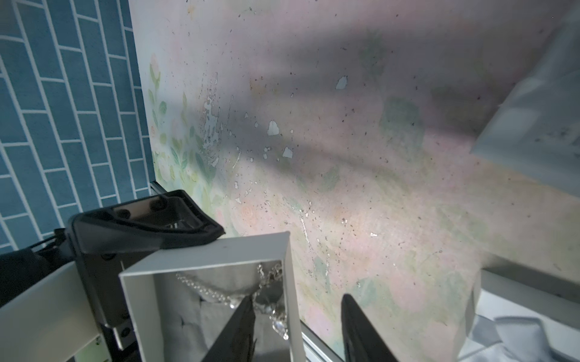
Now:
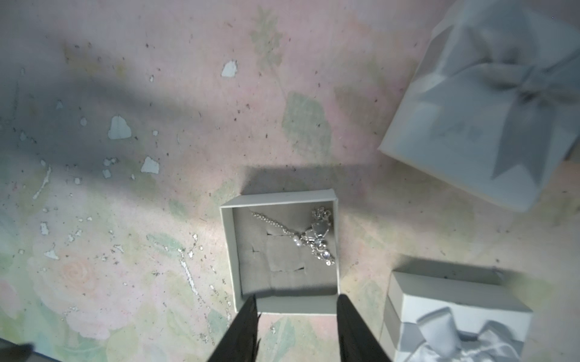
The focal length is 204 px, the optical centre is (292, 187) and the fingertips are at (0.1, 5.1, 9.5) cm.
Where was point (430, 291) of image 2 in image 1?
[523, 298]
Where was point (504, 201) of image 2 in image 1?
out of view
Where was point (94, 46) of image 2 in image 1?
[264, 78]
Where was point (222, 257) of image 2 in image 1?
[327, 220]
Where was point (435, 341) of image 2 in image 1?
[514, 345]
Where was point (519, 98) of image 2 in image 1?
out of view
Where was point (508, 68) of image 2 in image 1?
out of view
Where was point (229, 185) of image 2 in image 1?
[335, 169]
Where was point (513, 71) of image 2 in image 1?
out of view
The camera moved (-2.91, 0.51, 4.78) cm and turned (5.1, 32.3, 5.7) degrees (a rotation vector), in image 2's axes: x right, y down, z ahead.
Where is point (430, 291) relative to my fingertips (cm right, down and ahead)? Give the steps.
In image 1: (523, 298)
Lens distortion: small
With the camera's turn undone = (523, 298) rotated by (-5.1, -32.3, -5.7) degrees = (362, 269)
Shift in x = 362 - 430 = -68 px
Pixels from centre = 362 - 292 = 70 px
Depth = (focal length * move right - pixels from centre * move ahead) / shift = (204 * (-2.91) - 70 * 4.78) / (-68) = (-593.64 - 334.6) / (-68) = -928.24 / (-68) = 13.7 cm
Right of the camera ~ 9.2 cm
Down from the camera ~ 6.5 cm
From the fingertips = (right, down, depth) - fingertips = (9.2, 6.5, 13.7) - (0.1, 5.1, 9.5) = (9.1, 1.4, 4.2) cm
Would closing now pinch that exact spot? no
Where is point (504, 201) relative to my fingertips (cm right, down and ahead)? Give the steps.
In image 1: out of view, so can't triangulate
Depth ~ 10.3 cm
Right of the camera = (x - centre x) * depth / focal length = (504 - 292) * 10.3 / 204 = 10.7 cm
Down from the camera = (y - centre y) * depth / focal length = (201 - 187) * 10.3 / 204 = 0.7 cm
From the fingertips = (right, down, depth) - fingertips = (10.7, 0.7, 10.3) - (0.1, 5.1, 9.5) = (10.6, -4.4, 0.8) cm
Would closing now pinch that exact spot? no
